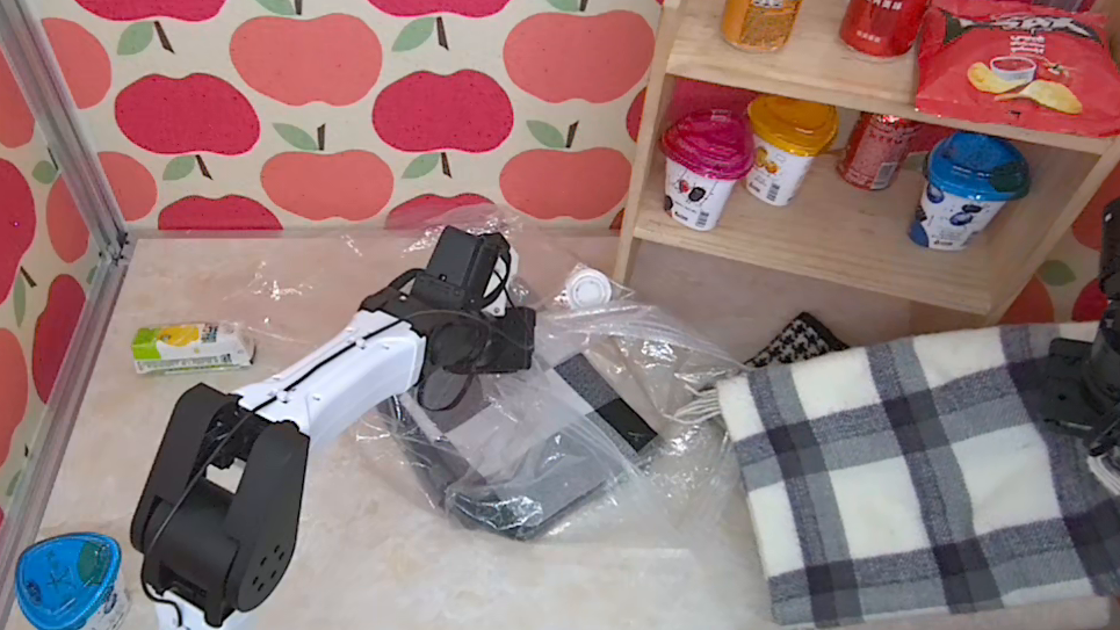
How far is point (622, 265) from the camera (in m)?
0.996
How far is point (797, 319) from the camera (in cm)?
108.9
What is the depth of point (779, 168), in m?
0.920
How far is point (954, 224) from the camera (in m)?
0.883
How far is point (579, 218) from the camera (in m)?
1.267
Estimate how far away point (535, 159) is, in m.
1.175
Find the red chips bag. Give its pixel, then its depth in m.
(1076, 75), 0.701 m
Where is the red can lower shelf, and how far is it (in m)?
(873, 151), 0.930 m
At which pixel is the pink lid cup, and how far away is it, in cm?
(703, 151), 86.8 cm
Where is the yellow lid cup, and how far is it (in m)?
(787, 134), 0.895 m
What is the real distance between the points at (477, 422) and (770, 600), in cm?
36.6
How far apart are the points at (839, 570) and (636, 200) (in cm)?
41.9
